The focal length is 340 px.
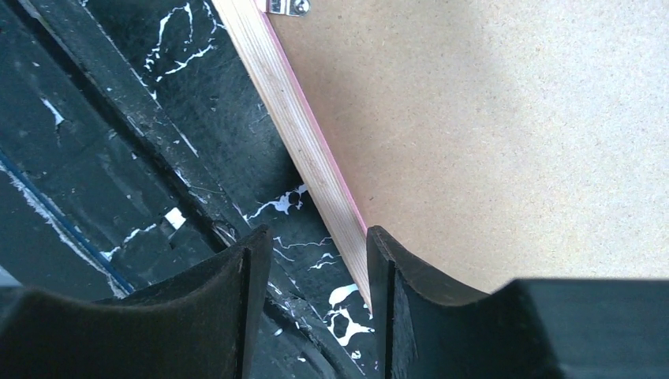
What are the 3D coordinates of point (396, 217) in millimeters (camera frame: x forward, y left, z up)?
(166, -30, -12)

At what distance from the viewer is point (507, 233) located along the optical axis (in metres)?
0.166

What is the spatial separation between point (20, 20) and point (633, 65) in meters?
0.269

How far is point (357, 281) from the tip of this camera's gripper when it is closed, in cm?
3.9

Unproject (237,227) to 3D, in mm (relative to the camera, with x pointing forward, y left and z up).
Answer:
(190, 54, -19)

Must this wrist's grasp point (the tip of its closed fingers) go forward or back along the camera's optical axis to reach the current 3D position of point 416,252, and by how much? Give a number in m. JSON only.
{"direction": "forward", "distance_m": 0.023}

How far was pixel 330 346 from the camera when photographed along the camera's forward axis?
21.4 centimetres

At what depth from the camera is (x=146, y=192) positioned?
0.185 metres

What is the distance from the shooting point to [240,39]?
0.134 m

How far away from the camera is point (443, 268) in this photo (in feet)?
0.572

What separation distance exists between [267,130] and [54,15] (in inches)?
4.30

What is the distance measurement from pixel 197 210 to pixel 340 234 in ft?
0.272

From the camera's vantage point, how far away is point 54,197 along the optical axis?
0.614 ft

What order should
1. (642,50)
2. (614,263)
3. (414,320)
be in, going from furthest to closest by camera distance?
(614,263) → (642,50) → (414,320)

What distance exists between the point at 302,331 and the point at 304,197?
0.091 meters

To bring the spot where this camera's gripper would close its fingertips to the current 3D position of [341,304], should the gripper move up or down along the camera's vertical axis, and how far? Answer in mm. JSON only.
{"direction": "down", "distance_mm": 47}

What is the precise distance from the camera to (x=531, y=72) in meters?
0.140

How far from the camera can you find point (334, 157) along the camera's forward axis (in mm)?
156

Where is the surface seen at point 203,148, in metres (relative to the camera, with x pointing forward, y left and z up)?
(0.170, 0.066, 0.022)

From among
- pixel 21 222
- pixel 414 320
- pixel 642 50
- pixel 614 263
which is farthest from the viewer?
pixel 21 222

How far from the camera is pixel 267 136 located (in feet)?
0.544

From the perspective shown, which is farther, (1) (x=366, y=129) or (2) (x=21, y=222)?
(2) (x=21, y=222)

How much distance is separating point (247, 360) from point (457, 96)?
128 millimetres

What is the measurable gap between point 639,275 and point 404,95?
153 mm

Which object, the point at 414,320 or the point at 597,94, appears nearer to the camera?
the point at 414,320

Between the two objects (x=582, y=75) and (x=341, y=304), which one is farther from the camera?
(x=341, y=304)

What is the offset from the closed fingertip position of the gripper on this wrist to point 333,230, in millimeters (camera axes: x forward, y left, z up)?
(13, -7, 0)
